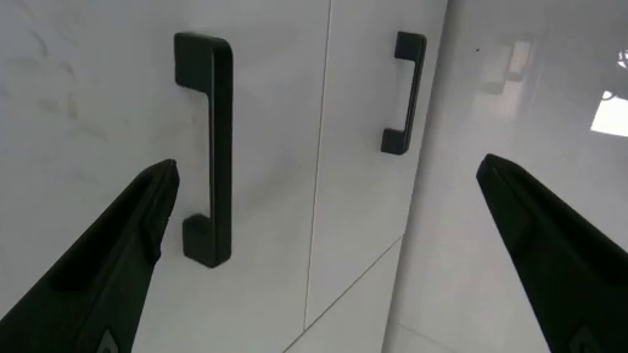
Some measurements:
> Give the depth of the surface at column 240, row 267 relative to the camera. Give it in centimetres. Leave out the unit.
23.6
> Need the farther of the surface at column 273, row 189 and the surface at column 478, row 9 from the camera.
surface at column 478, row 9
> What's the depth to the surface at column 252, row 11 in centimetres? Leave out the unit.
18.9
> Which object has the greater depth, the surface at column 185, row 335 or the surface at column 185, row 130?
surface at column 185, row 335
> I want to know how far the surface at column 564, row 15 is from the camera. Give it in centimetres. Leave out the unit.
43.8
